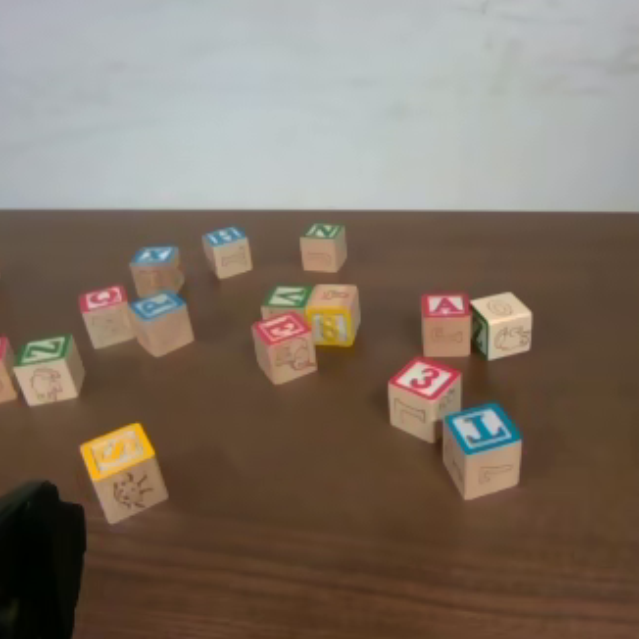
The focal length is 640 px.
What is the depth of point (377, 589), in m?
0.273
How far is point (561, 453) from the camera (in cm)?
33.6
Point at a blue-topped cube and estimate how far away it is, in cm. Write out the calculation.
Position in the image: (481, 445)
Endpoints: (470, 409), (495, 491)
Apparent span = sqrt((495 - 470)**2 + (491 - 409)**2) = 86 px
Actual span ~ 4.2 cm
Distance = focal length * actual span / apparent span = 640 * 4.2 / 86 = 31.3 cm
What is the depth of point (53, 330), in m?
0.470
